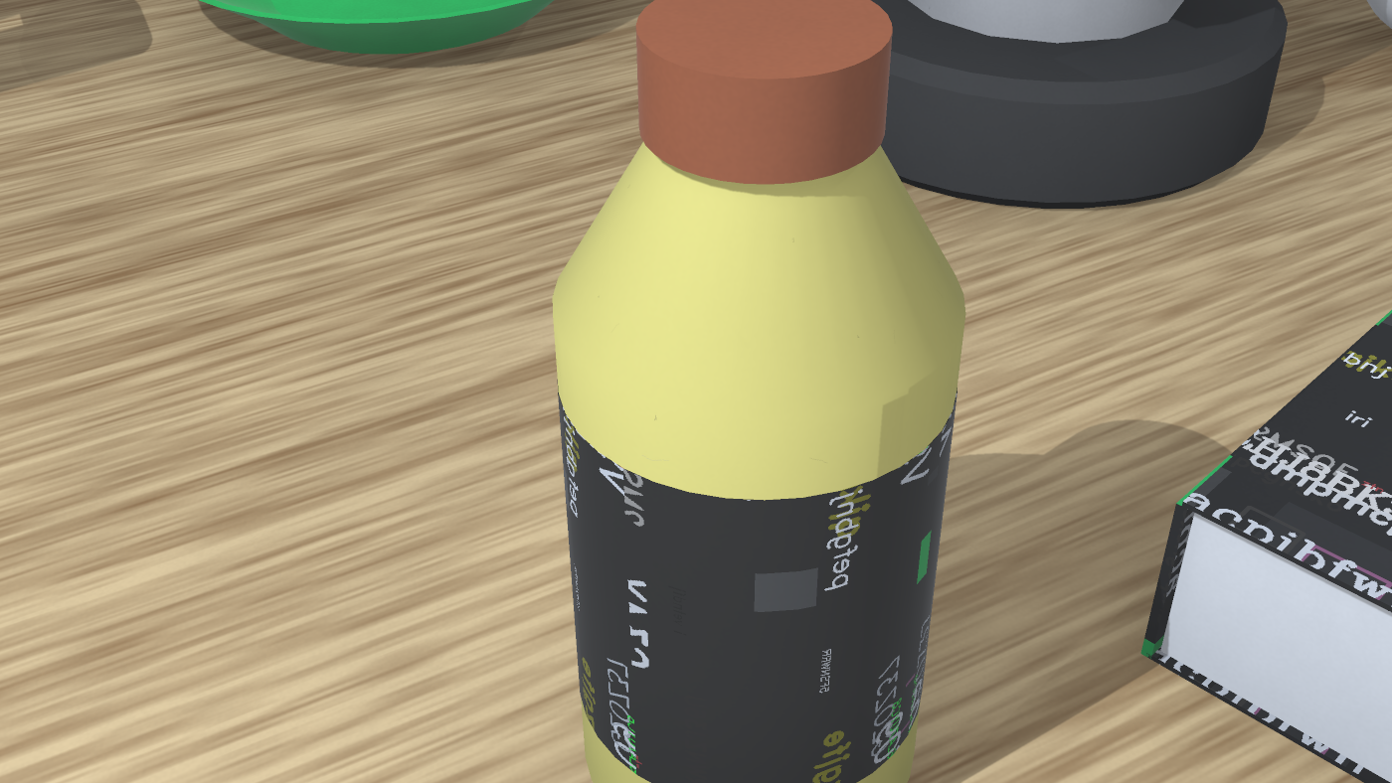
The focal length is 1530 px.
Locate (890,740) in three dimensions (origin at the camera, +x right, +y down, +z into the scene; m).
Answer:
(0.029, 0.052, 0.227)

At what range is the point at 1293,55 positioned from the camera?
18.40 inches

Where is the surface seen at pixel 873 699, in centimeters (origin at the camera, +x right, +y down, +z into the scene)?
(2.5, 4.3, 21.7)

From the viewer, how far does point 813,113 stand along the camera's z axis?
171 millimetres

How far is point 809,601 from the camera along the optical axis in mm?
199

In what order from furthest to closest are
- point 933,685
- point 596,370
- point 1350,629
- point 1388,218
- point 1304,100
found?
point 1304,100 > point 1388,218 > point 933,685 > point 1350,629 > point 596,370

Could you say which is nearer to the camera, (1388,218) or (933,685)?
(933,685)

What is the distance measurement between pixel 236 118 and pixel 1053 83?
0.227 m

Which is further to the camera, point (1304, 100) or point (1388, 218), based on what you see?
point (1304, 100)

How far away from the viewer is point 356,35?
1.479 ft

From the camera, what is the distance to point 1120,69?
37.8cm

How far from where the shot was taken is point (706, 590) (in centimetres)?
19.8

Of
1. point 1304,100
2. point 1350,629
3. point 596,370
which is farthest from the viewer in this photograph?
point 1304,100

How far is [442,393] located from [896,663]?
0.476 ft

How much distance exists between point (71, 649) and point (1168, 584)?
0.621 feet

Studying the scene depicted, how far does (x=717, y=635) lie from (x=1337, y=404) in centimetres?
12.9

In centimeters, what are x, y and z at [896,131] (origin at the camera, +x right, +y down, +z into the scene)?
(5.1, -6.7, 39.3)

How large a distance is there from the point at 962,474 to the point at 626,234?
140 millimetres

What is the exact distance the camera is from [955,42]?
391 millimetres

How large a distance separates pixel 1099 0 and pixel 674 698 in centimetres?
24.7

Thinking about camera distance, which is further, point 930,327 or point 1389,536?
point 1389,536

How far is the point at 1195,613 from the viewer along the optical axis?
0.256 meters

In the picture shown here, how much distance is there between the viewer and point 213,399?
0.328 meters
